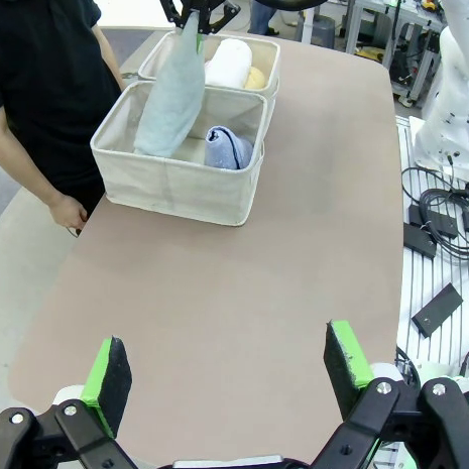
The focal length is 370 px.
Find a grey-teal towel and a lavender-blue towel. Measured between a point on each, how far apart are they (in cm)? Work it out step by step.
Grey-teal towel: at (173, 94), depth ≈ 55.3 cm
Lavender-blue towel: at (228, 148), depth ≈ 54.7 cm
Offset in the image plane ≈ 12.4 cm
Depth offset = 55.3 - 54.7 = 0.6 cm
Distance = √(offset in the image plane² + depth offset²) = √(12.4² + 0.6²) = 12.4 cm
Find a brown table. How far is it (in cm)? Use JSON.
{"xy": [269, 291], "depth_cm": 59.1}
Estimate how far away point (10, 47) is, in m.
0.581
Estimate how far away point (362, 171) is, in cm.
72.1
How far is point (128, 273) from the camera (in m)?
0.622
